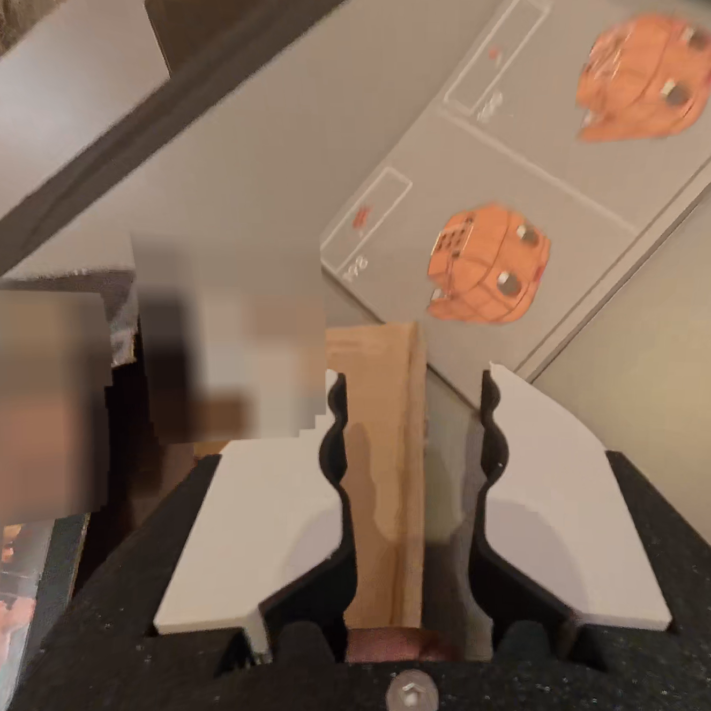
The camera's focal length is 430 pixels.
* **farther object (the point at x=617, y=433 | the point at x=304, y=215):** point at x=304, y=215
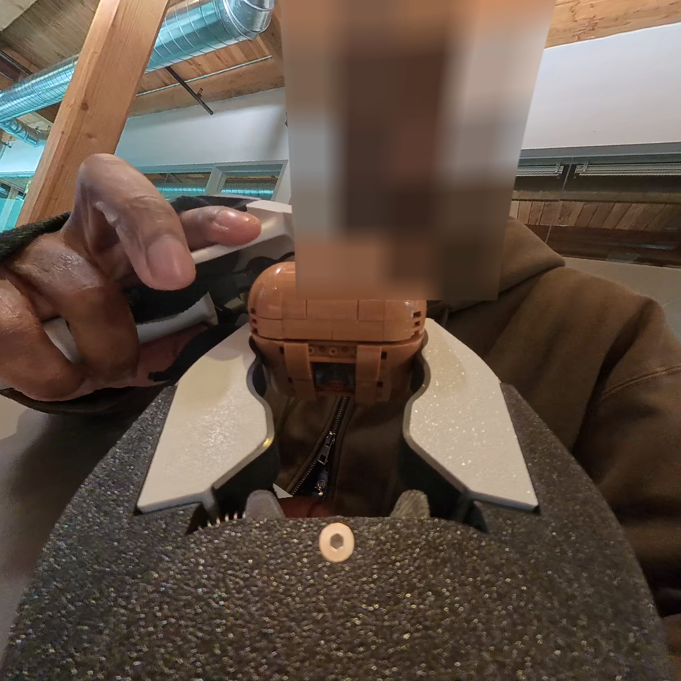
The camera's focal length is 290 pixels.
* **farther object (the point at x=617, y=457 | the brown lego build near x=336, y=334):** point at x=617, y=457
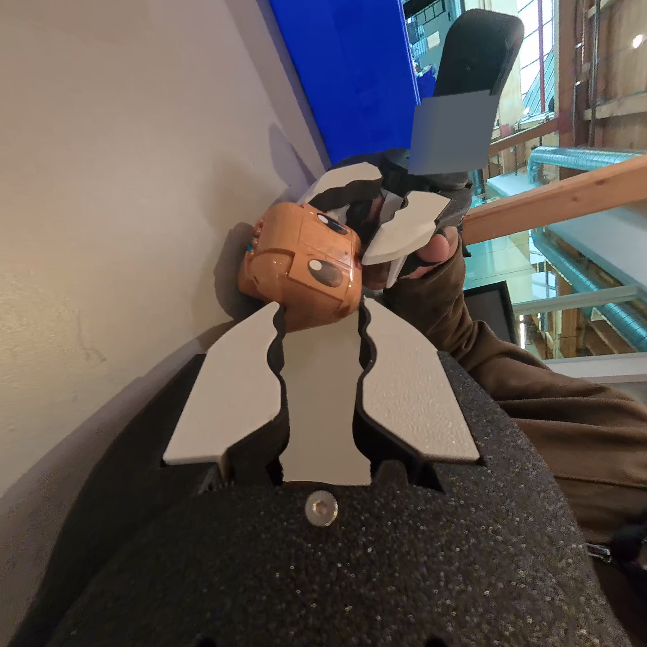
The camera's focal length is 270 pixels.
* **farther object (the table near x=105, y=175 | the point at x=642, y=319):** point at x=642, y=319
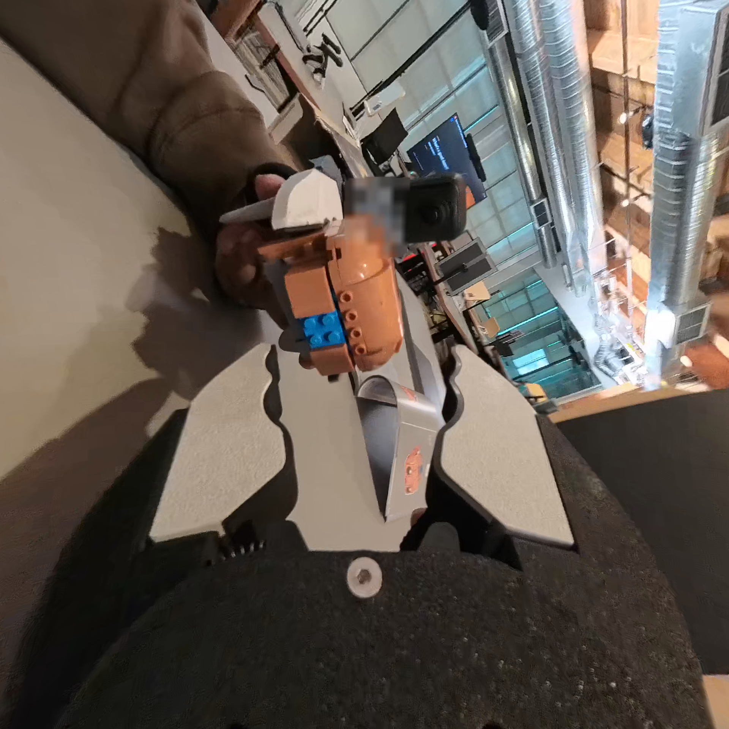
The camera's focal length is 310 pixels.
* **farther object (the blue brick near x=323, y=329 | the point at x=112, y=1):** point at x=112, y=1
